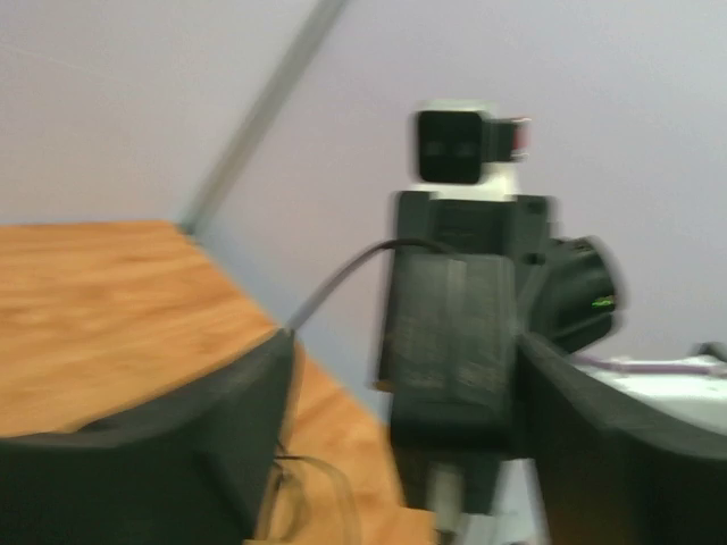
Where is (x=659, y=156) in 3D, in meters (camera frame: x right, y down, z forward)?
(0.443, -0.175, 0.693)

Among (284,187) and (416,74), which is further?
(284,187)

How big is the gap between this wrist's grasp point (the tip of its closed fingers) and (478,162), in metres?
0.151

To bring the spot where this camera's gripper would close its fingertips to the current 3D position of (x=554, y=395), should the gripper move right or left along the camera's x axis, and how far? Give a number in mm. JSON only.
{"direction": "right", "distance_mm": 24}

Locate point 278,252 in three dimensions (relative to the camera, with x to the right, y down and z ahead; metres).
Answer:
(-0.158, -0.037, 0.951)

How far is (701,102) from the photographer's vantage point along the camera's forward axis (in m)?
0.665

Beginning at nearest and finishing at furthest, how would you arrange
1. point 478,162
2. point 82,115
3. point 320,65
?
point 478,162, point 82,115, point 320,65

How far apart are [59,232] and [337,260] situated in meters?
0.424

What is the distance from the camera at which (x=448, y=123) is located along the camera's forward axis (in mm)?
261

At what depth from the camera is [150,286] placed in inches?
29.81

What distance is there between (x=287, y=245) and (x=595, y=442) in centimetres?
89.7

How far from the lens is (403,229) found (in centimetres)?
23.7

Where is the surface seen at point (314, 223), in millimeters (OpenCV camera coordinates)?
(-88, -91, 918)

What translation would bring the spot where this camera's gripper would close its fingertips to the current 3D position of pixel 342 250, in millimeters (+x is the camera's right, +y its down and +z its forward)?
(-49, -60, 755)

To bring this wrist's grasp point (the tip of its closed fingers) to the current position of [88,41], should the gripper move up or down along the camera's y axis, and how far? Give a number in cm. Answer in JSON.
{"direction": "up", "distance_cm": 28.6}

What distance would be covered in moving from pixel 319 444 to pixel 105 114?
0.533 m

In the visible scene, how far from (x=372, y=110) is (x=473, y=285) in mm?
770

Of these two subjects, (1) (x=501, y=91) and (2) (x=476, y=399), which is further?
(1) (x=501, y=91)

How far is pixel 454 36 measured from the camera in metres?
0.788

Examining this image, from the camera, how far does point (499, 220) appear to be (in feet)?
0.805

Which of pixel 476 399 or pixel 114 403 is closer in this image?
pixel 476 399

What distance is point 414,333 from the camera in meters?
0.130

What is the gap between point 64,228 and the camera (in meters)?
0.743

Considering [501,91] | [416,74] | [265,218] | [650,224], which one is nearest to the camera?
[650,224]

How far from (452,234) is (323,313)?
70.0 centimetres

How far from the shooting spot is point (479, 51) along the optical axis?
0.775 meters

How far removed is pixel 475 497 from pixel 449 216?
0.146 meters
